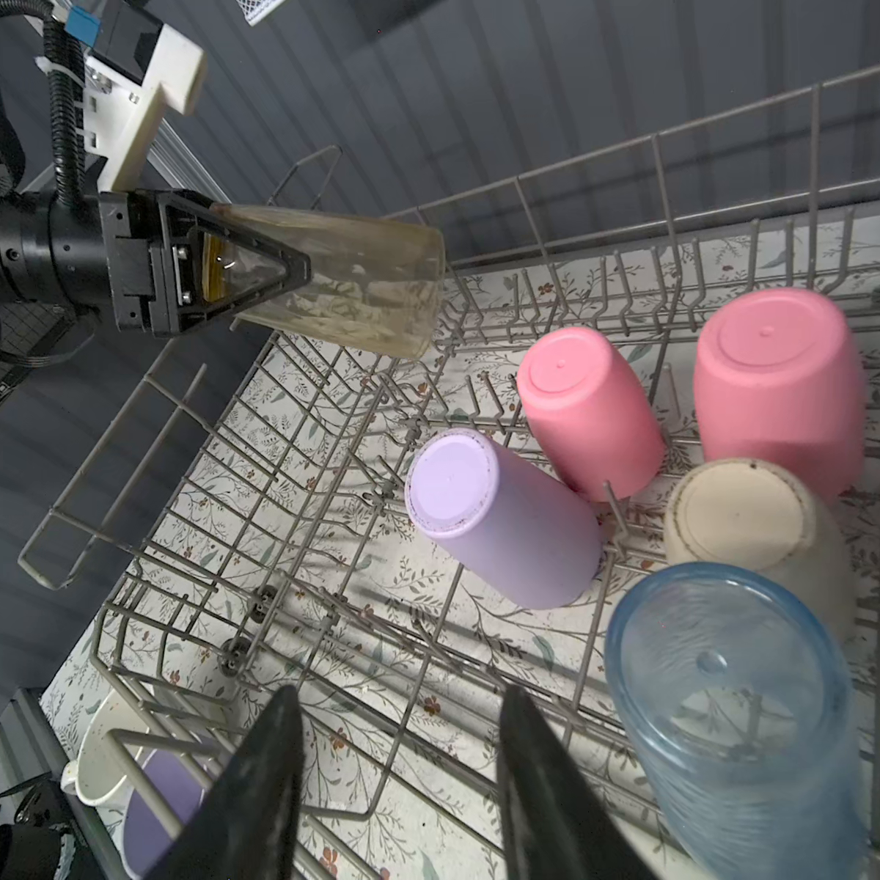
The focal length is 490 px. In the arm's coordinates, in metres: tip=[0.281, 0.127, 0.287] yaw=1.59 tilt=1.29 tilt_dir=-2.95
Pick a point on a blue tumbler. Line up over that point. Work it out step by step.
Blue tumbler: at (727, 724)
Going straight down, the gripper lands at: (650, 857)
Error right in the image ~ 0.056 m
Error up in the image ~ 0.012 m
Image right, in the arm's axes = (cos(yaw), sin(yaw)) = (cos(1.59), sin(1.59)) = (-0.019, 1.000)
Image up, in the arm's axes = (-sin(yaw), cos(yaw)) = (-1.000, -0.019)
Move = error right * image right + error up * image up = 0.056 * (-0.019, 1.000) + 0.012 * (-1.000, -0.019) = (-0.013, 0.056) m
Target = tip + move = (0.281, 0.127) + (-0.013, 0.056) = (0.268, 0.183) m
Length of the move = sqrt((-0.013)**2 + 0.056**2) = 0.057 m
Lined up already (within 0.02 m)? 0.057 >= 0.02, so no
